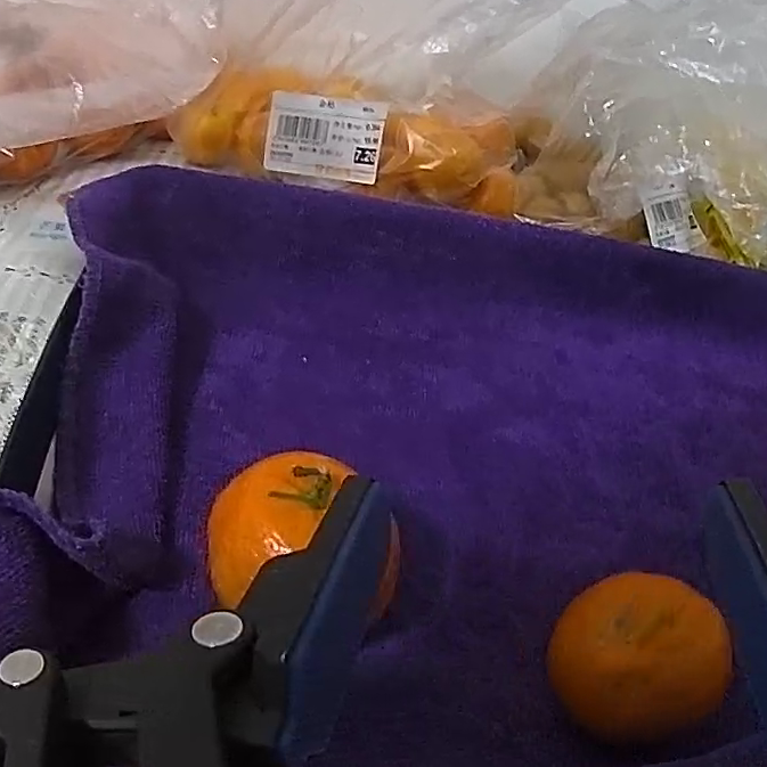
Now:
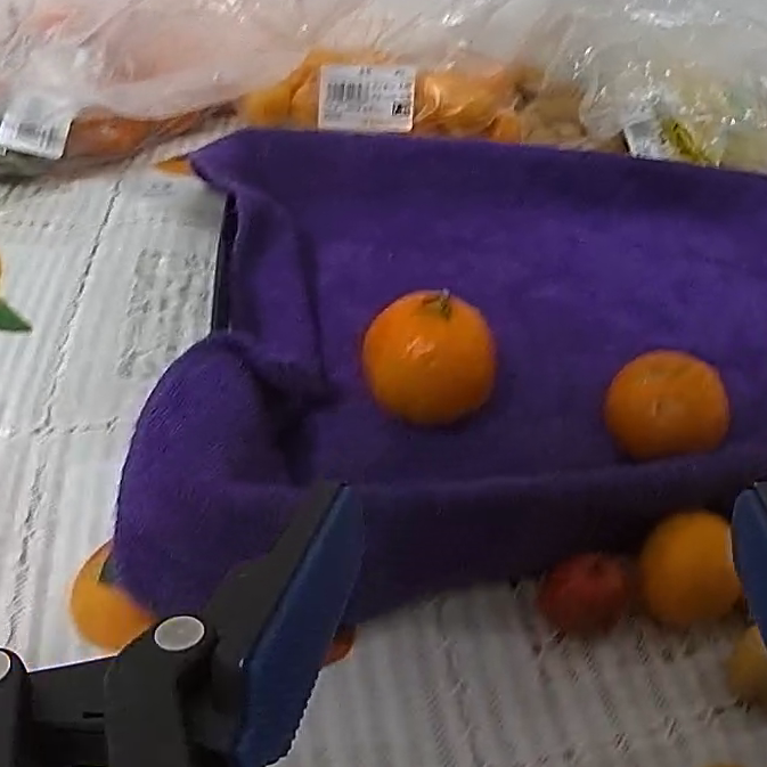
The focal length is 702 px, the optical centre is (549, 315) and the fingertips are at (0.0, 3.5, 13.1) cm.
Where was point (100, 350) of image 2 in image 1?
out of view
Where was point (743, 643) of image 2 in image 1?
out of view
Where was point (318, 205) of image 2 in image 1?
[224, 279]
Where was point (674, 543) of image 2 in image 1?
out of view
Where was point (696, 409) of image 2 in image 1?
[679, 682]
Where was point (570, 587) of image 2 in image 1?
out of view
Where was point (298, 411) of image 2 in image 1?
[116, 594]
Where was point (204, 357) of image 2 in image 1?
out of view
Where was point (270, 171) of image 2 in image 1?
[167, 226]
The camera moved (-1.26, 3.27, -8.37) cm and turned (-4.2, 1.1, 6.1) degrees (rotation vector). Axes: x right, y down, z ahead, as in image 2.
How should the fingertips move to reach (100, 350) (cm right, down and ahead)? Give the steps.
Same point in image 1: out of view, so can't triangulate
Estimated depth ≈ 21.7 cm
Right of the camera ≈ -16.3 cm
Down from the camera ≈ 1.3 cm
Offset = (right, down, depth) - fingertips = (-16.3, 1.3, 21.7) - (0.0, 3.5, 13.1) = (-16.3, -2.2, 8.6) cm
Between the fingers? no
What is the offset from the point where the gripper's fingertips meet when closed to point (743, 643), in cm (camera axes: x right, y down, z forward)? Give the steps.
Same point in image 1: out of view, so can't triangulate
Estimated depth ≈ 17.9 cm
Right of the camera ≈ 5.5 cm
Down from the camera ≈ 9.3 cm
Offset = (right, down, depth) - fingertips = (5.5, 9.3, 17.9) - (0.0, 3.5, 13.1) = (5.5, 5.8, 4.8) cm
Between the fingers? no
